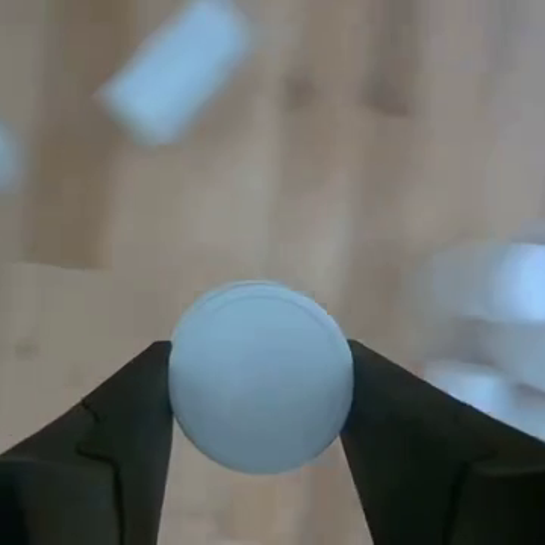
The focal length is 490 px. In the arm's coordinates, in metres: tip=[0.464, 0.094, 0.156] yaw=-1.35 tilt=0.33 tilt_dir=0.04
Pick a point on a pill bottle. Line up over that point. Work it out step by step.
Pill bottle: at (261, 376)
Spot straight below the gripper: (255, 359)
Gap right in the picture ≈ -0.002 m
Gap up in the picture ≈ 0.000 m
Picture right, in the arm's axes = (cos(yaw), sin(yaw)) = (cos(-1.35), sin(-1.35)) = (0.219, -0.976)
Picture up, in the arm's axes = (-sin(yaw), cos(yaw)) = (0.976, 0.219)
Move = gap right · picture right + gap up · picture up = -0.002 · (0.219, -0.976) + 0.000 · (0.976, 0.219) = (0.000, 0.002) m
New position = tip + move = (0.464, 0.094) + (0.000, 0.002) = (0.464, 0.096) m
Length of the move = √(0.000² + 0.002²) = 0.002 m
Already lined up (within 0.02 m)? 0.002 < 0.02, so yes
